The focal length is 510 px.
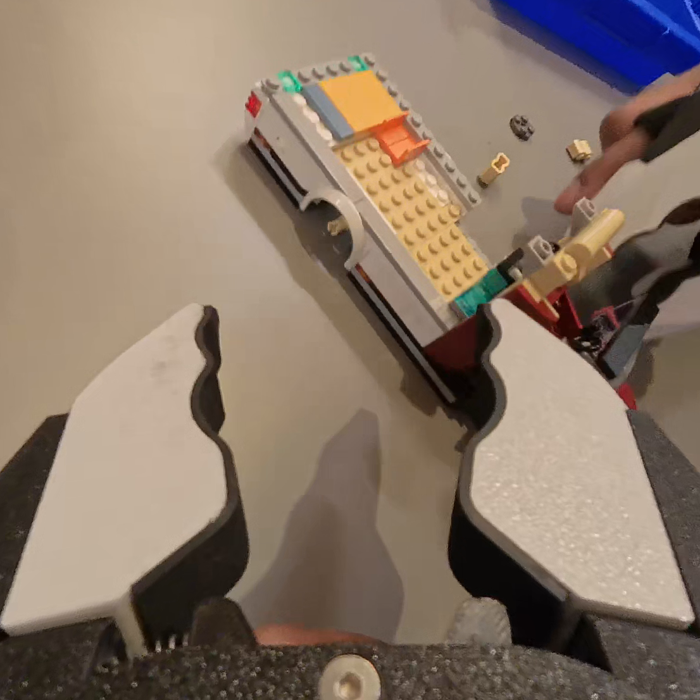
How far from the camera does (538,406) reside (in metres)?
0.09

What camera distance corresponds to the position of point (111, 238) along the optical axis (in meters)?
0.16

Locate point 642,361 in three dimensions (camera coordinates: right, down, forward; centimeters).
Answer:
(16.2, 0.6, 28.1)

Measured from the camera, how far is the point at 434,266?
18.8 centimetres

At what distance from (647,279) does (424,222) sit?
0.638 ft

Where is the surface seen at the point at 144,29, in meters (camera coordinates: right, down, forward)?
(-0.079, -0.124, 0.194)

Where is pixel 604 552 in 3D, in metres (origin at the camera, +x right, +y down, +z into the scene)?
(0.033, 0.026, 0.066)

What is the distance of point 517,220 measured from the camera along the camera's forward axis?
0.888 feet

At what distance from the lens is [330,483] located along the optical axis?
6.47 inches

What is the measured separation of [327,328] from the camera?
186 millimetres

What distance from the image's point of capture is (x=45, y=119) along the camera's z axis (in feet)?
0.53

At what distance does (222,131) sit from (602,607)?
194mm

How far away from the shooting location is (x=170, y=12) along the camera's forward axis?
20.4 centimetres

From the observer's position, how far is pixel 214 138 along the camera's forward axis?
7.56 inches
